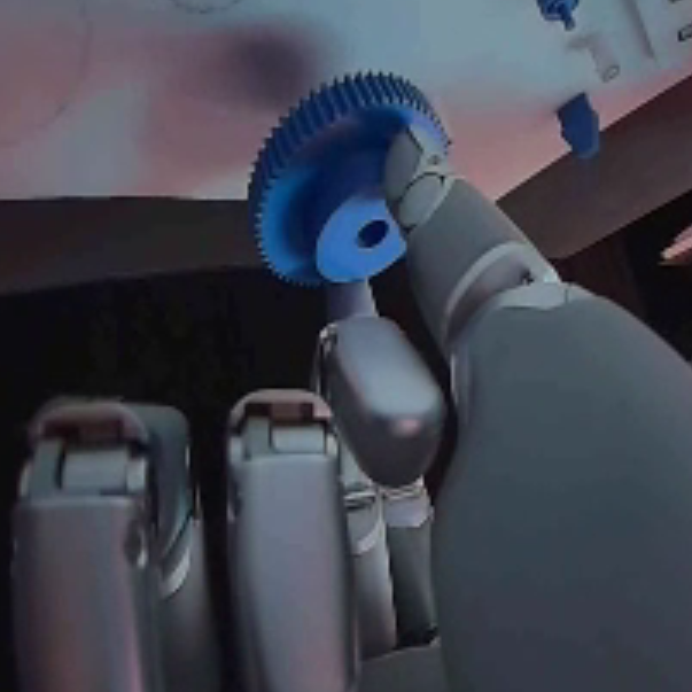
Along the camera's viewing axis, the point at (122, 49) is 11 cm out.
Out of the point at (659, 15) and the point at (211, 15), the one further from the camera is the point at (659, 15).
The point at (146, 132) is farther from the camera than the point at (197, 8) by 3 cm.
